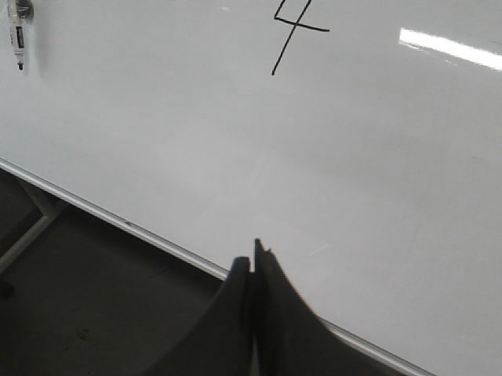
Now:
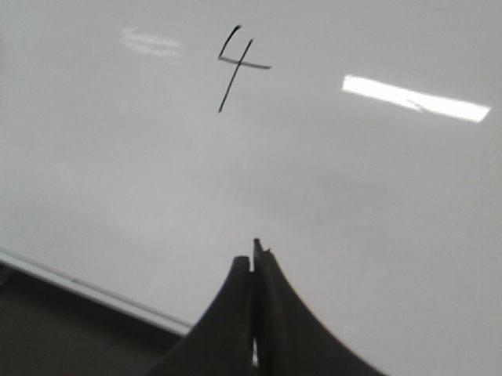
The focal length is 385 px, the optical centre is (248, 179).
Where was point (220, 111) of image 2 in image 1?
[274, 71]
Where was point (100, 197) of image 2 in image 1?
[153, 147]
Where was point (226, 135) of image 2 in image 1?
[277, 97]
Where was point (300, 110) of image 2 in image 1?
[356, 76]
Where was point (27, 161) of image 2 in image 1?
[86, 108]
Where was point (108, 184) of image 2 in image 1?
[160, 136]
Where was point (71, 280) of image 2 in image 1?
[125, 220]
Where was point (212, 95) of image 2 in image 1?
[265, 55]
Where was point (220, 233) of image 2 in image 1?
[264, 192]
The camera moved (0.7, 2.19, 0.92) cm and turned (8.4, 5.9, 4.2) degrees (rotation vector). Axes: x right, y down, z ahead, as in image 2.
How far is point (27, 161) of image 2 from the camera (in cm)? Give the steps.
Same point in image 1: (86, 108)
Lens distortion: small
Corrected for the turn = (86, 108) rotated by (-8.4, -5.9, -4.2) degrees = (37, 177)
Parallax in y = 177 - 161 = 16 px
Pixels from centre = 177 - 179 = -2 px
Depth = (focal length * move down - pixels from centre * move ahead) / parallax = (385 * 2.19 - (-2) * 0.92) / 16 = (843.15 - (-1.84)) / 16 = 844.99 / 16 = 52.8 cm
